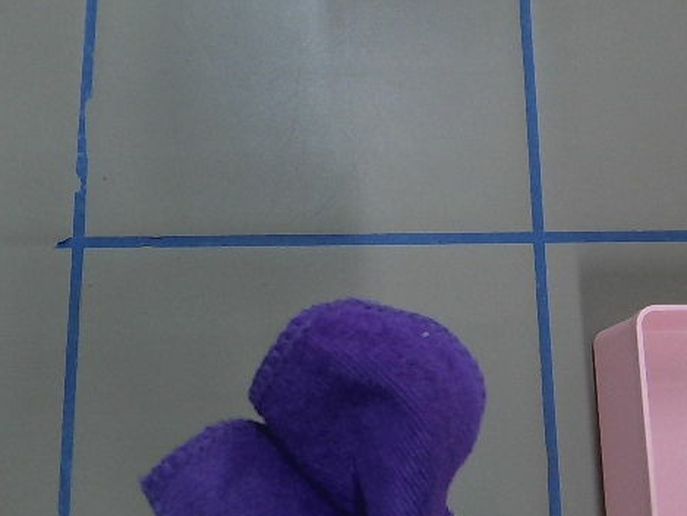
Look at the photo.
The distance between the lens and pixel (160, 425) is 55.6 cm.
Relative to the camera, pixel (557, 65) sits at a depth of 63.3 cm.
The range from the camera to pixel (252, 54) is 62.4 cm.
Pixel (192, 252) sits 58.6 cm from the camera.
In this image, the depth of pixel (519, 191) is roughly 60.8 cm.
